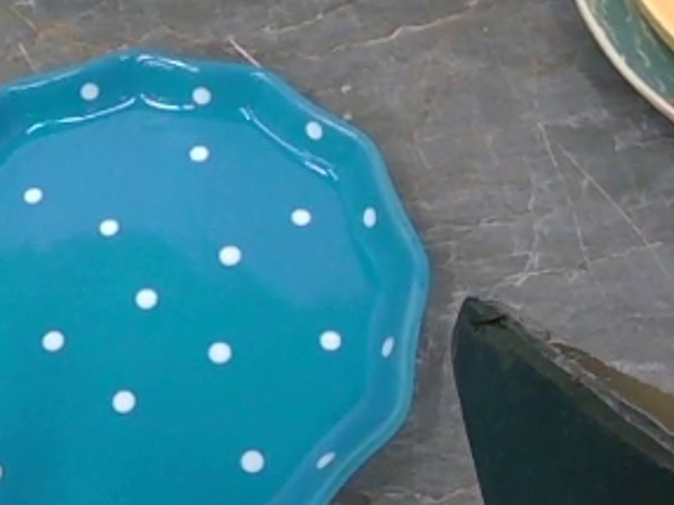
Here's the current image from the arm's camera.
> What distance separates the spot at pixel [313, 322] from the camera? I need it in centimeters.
34.5cm.
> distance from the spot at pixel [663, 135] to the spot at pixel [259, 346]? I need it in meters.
0.175m.
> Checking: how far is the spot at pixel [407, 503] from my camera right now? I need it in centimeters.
32.7cm.
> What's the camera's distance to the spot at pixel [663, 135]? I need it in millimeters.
399mm.
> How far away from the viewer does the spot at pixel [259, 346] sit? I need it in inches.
13.4in.
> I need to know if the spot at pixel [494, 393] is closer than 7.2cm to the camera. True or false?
False.
